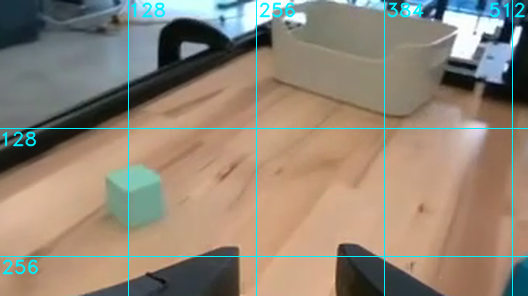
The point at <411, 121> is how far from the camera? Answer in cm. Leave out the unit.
55.6
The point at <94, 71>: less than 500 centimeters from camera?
Yes.
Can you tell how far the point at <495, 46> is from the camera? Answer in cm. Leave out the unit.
75.4
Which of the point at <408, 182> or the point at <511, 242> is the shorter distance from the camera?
point at <511, 242>
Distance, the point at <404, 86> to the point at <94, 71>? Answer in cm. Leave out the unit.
259.0
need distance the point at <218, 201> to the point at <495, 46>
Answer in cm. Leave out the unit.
55.3
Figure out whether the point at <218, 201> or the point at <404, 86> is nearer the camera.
point at <218, 201>
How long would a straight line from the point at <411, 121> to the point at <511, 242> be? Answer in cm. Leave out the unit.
20.8
